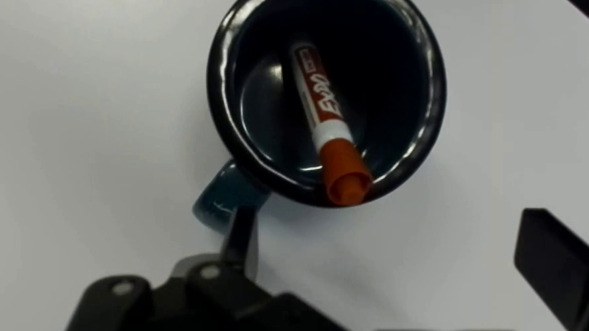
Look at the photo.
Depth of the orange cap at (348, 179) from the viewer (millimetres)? 195 millimetres
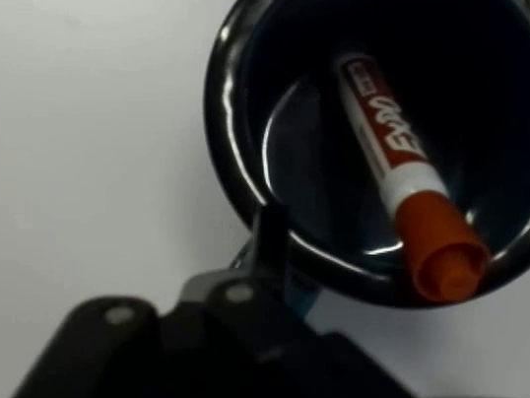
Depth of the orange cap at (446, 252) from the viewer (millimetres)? 173 millimetres
